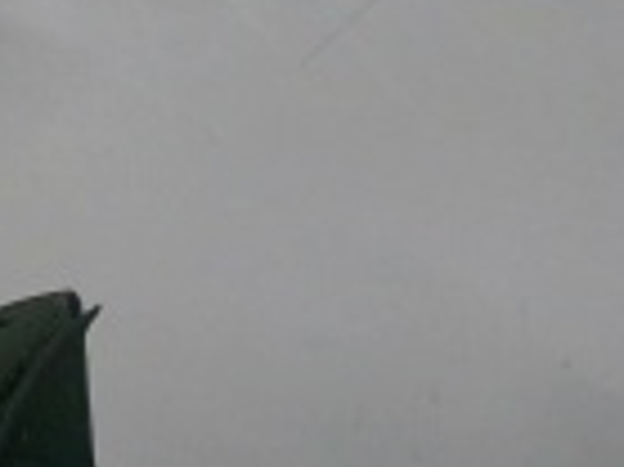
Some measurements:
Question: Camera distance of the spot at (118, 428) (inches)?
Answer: 6.1 inches

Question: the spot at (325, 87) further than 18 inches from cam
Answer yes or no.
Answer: no

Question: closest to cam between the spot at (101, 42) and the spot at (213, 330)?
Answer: the spot at (213, 330)

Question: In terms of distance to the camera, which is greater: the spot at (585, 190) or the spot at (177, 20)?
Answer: the spot at (177, 20)

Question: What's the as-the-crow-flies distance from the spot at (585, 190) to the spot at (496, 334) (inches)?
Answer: 1.5 inches

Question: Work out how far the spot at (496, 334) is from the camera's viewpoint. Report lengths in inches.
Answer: 6.2 inches

